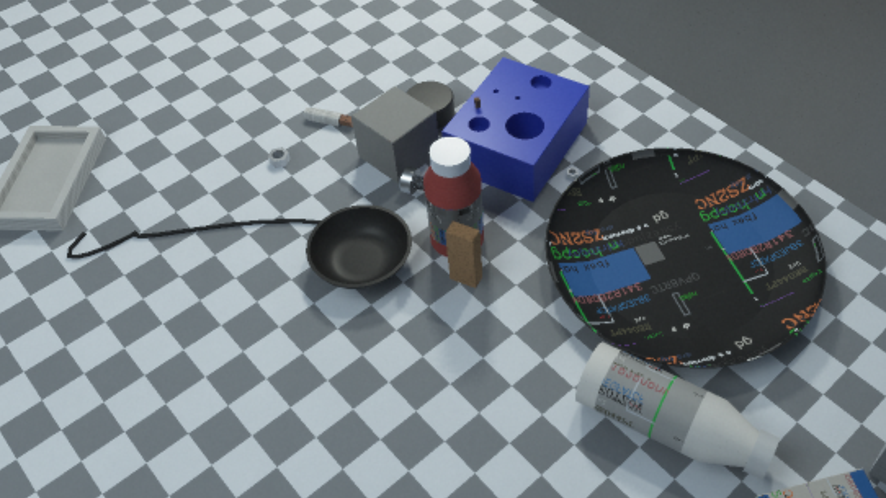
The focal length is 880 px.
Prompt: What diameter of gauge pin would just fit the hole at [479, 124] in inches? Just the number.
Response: 0.7

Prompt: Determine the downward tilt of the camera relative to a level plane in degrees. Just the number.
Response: 52

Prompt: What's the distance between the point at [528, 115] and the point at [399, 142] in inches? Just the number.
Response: 4.5

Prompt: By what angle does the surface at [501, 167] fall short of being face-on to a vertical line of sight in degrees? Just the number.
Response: 90

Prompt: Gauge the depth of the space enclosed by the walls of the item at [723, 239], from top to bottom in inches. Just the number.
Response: 0.8

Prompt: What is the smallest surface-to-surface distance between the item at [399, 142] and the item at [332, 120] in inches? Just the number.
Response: 1.2

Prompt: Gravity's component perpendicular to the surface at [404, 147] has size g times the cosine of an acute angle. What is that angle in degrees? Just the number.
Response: 89

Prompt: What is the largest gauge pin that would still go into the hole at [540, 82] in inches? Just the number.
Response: 0.7

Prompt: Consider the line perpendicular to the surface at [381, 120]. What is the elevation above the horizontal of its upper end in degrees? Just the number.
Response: 90

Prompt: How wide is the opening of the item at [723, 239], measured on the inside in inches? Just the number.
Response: 8.5

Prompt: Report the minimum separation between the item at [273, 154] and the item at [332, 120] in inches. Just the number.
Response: 1.7

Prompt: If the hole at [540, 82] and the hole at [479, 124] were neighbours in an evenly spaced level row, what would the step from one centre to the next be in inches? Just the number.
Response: 3.0

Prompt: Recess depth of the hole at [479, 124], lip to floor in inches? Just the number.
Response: 0.4

